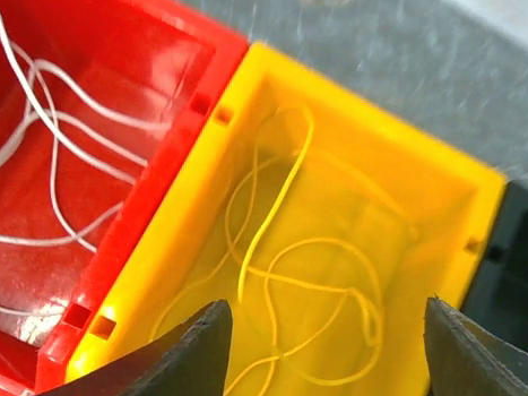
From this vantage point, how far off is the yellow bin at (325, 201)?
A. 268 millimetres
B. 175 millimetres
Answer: A
